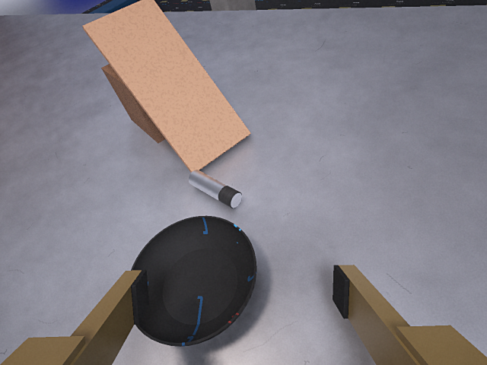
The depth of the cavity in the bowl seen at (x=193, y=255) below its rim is 0.7 inches.
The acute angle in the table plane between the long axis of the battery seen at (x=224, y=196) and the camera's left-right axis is 40°.
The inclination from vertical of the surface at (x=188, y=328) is 54°.
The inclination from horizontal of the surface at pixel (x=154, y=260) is 49°.
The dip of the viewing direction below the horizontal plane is 47°.
